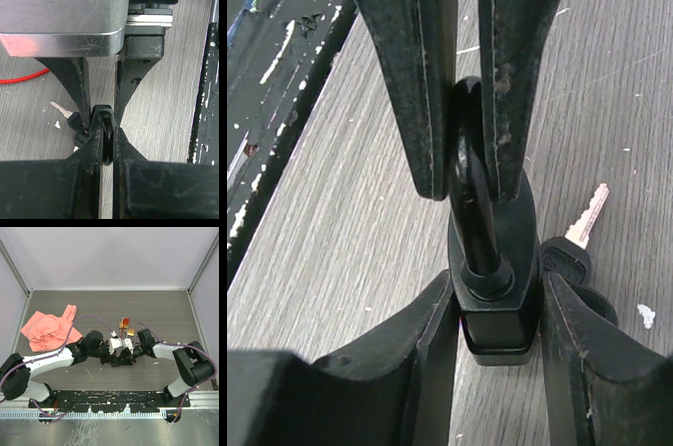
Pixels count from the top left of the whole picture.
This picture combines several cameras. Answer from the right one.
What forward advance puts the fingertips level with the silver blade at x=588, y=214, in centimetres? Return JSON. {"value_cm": 6}
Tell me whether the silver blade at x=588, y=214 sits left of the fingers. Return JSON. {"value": false}
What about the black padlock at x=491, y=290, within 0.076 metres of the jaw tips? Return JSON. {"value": true}
